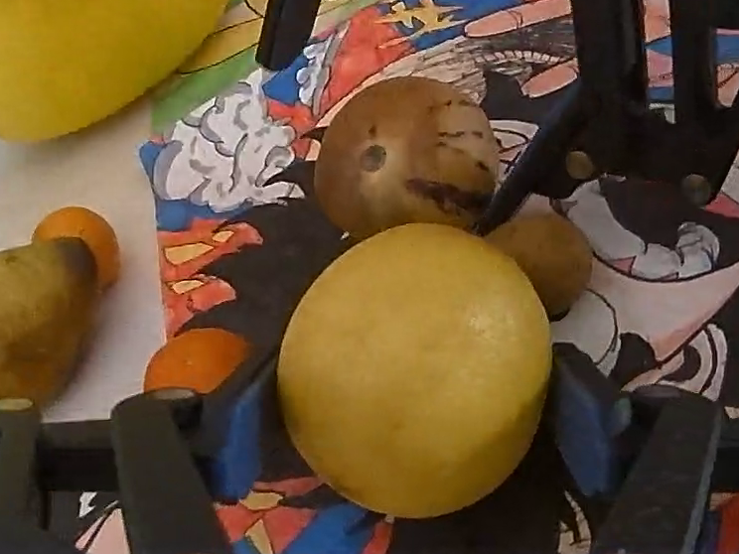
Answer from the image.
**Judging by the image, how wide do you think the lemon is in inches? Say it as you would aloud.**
two inches

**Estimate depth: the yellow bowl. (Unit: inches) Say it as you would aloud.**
twelve inches

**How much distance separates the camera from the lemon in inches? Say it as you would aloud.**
five inches

